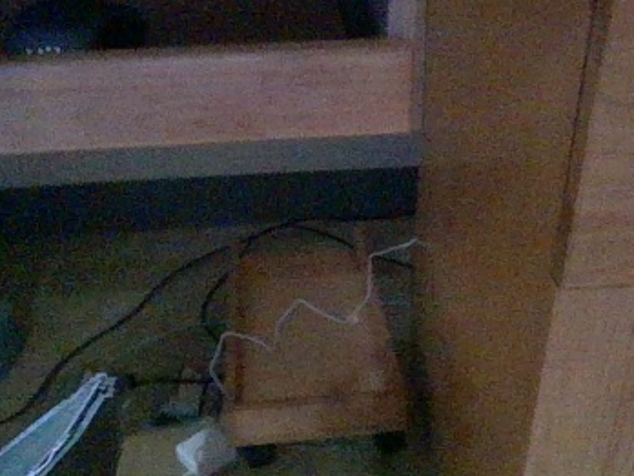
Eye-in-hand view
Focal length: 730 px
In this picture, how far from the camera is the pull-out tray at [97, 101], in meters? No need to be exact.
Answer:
0.37 m
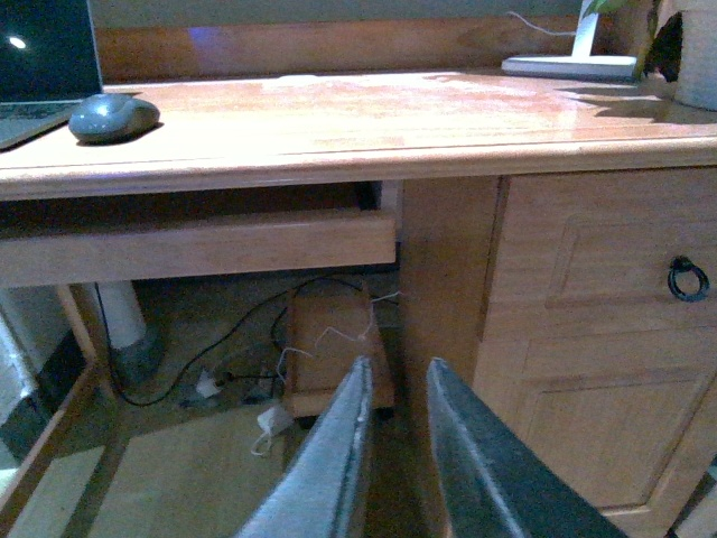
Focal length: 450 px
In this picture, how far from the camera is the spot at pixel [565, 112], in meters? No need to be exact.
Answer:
0.48 m
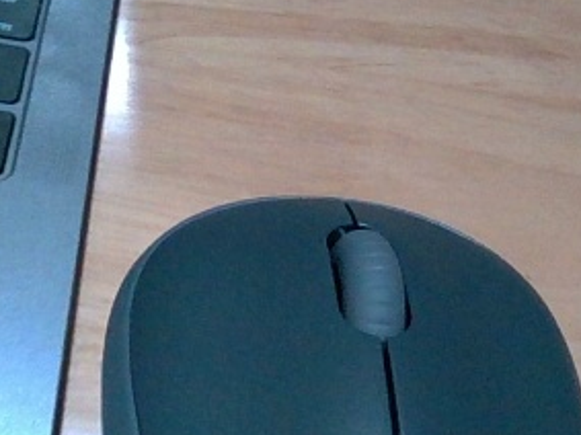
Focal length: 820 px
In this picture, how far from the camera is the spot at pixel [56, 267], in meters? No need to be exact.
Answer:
0.15 m
